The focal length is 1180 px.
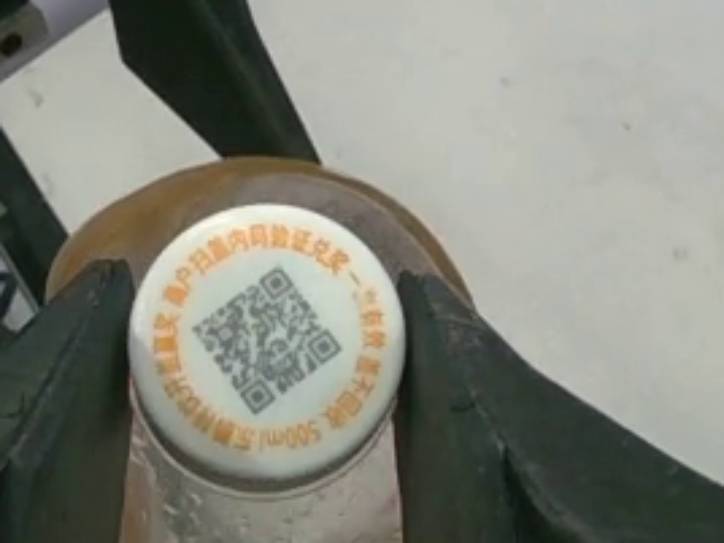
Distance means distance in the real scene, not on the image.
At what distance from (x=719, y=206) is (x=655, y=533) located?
537mm

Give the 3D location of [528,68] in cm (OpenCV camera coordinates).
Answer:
(9.0, -11.2, 64.3)

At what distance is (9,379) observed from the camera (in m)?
0.10

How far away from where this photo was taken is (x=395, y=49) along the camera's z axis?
66.9 cm

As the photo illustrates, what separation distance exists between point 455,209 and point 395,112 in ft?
0.24

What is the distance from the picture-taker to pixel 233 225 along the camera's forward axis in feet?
0.42

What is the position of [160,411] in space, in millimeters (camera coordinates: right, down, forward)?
(-21, 14, 122)

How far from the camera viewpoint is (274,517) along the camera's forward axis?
138 millimetres

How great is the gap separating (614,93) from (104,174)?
0.960ft

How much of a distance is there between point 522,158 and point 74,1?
1.030 feet

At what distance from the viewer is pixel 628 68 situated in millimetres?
629

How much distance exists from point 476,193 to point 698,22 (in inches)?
6.03

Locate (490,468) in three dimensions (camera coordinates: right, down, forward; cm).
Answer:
(0.9, 1.4, 8.7)

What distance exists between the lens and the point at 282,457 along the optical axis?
0.12 m

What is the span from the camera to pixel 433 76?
0.66m

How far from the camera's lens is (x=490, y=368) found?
10.9cm

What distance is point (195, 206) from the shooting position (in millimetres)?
156

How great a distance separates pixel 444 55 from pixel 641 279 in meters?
0.17
